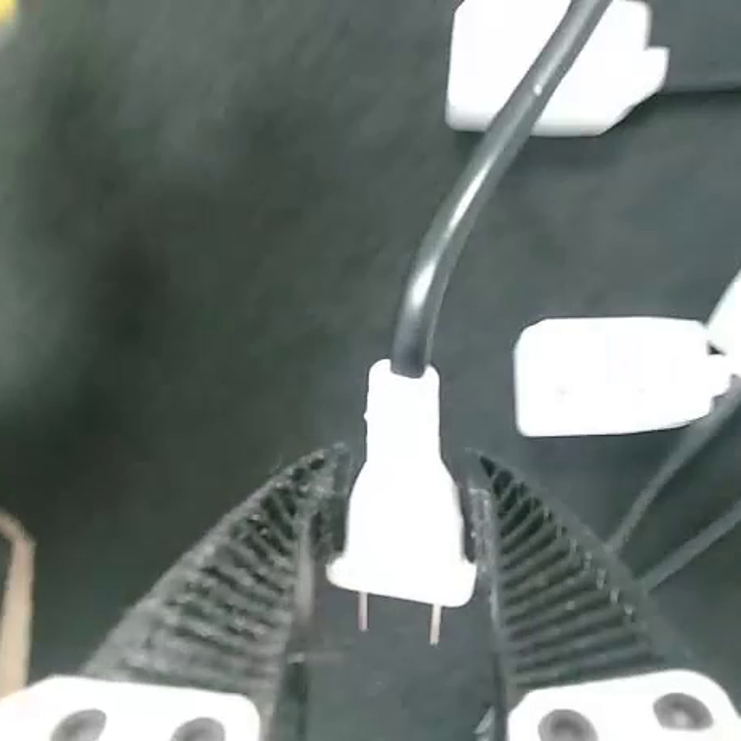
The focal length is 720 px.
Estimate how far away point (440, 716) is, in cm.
21.3
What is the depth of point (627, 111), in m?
0.206
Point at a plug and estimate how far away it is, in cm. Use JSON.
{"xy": [401, 522], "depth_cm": 12.0}
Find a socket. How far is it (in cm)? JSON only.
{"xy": [613, 377], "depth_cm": 19.0}
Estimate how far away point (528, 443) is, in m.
0.210
